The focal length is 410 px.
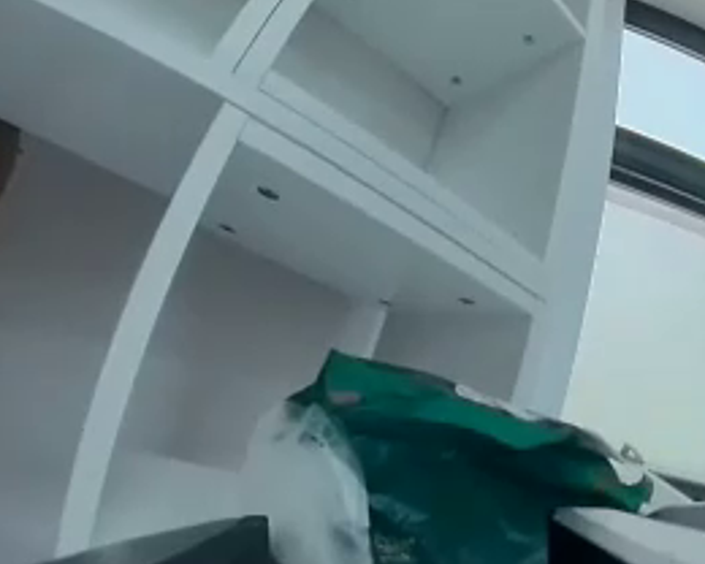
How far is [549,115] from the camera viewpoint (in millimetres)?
385

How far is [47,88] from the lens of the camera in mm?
243

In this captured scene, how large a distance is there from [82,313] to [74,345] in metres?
0.04

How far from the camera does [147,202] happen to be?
437mm

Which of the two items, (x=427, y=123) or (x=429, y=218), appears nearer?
(x=429, y=218)

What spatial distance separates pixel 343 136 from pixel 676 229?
1.17m

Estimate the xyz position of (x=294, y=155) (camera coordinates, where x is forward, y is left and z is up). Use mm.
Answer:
(217, 32, 68)

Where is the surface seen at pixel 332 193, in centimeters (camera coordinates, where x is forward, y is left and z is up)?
(22.9, 1.2, 5.0)

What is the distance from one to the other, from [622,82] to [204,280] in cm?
132.2

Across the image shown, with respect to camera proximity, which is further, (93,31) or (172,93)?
(172,93)

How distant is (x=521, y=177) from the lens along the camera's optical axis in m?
0.38

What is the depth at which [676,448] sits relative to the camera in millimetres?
900

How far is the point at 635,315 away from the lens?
951mm

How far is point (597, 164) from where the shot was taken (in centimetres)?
58.8

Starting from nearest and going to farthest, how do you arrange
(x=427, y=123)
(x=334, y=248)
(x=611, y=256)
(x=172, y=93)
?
(x=172, y=93), (x=334, y=248), (x=427, y=123), (x=611, y=256)

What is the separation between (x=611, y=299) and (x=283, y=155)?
105.4 centimetres

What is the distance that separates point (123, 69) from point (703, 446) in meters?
1.46

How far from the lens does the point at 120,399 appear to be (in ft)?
0.56

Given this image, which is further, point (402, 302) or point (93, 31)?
point (402, 302)

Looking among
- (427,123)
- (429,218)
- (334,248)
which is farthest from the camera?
(427,123)

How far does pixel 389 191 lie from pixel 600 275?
0.97 m

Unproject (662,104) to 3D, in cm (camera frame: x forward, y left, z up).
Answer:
(101.6, -95.1, 57.5)

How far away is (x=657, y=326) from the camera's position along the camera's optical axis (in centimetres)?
93.8
